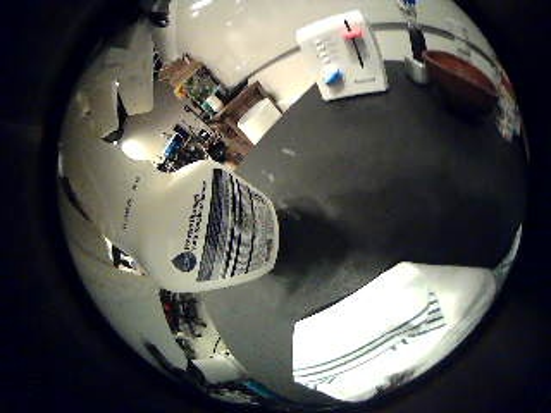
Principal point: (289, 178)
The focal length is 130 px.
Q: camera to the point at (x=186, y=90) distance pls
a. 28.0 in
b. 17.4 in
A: a
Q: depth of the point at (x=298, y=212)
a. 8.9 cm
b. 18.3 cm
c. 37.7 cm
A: b
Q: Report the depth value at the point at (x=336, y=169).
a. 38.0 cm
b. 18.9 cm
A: b
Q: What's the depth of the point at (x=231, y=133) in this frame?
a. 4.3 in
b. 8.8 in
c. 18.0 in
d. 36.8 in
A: d
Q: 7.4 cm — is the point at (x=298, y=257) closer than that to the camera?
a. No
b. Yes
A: a
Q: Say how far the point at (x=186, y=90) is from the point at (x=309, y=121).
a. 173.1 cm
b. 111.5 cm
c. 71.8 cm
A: b
